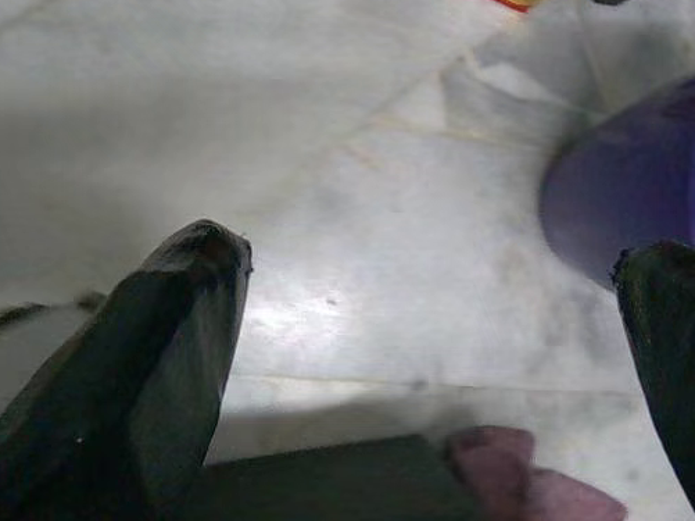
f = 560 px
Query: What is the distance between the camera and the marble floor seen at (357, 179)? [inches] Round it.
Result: Approximately 25 inches.
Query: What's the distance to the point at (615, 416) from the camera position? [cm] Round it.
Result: Approximately 73 centimetres.
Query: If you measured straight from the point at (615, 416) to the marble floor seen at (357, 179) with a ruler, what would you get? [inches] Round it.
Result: Approximately 18 inches.
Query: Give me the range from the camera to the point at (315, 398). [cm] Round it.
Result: Approximately 65 centimetres.
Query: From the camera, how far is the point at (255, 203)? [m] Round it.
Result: Approximately 0.62 metres.
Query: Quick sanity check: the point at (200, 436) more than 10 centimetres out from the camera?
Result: No.
